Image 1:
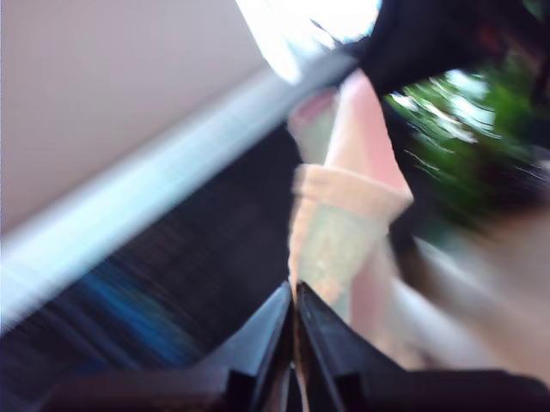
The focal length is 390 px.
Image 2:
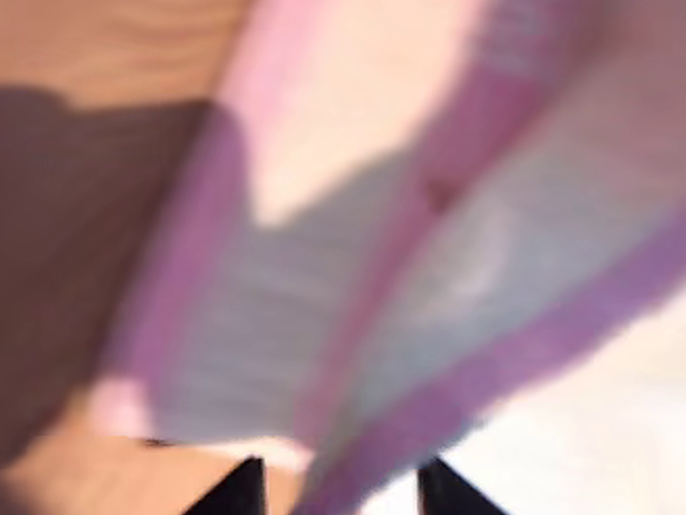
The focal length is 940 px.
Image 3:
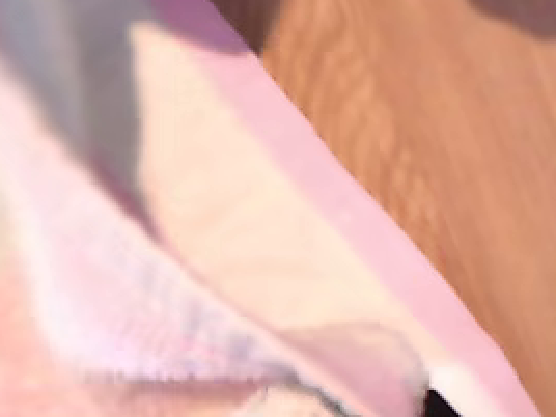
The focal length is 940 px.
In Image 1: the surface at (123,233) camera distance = 0.318 m
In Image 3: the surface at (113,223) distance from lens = 0.195 m
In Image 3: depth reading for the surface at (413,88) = 0.223 m
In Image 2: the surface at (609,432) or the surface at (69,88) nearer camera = the surface at (69,88)
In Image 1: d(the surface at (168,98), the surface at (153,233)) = 0.169 m
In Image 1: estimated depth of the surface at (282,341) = 0.104 m
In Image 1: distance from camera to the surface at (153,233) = 0.327 m
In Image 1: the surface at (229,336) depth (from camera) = 0.362 m
